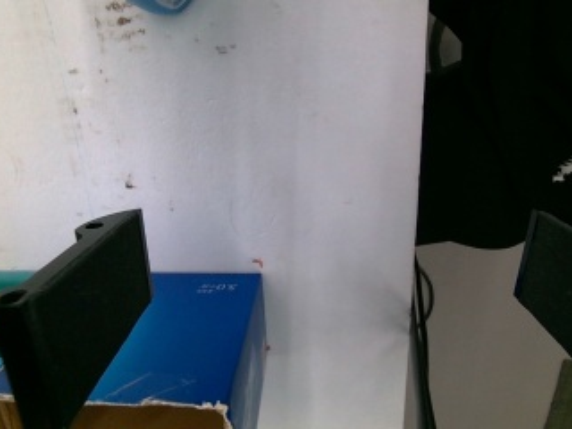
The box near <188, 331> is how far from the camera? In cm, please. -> It's about 28.6 centimeters away.
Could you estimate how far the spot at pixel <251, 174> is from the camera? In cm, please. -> The depth is 34.5 centimeters.
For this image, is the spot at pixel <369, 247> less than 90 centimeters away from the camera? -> yep
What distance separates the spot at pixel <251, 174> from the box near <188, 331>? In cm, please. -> I get 14.1 centimeters.
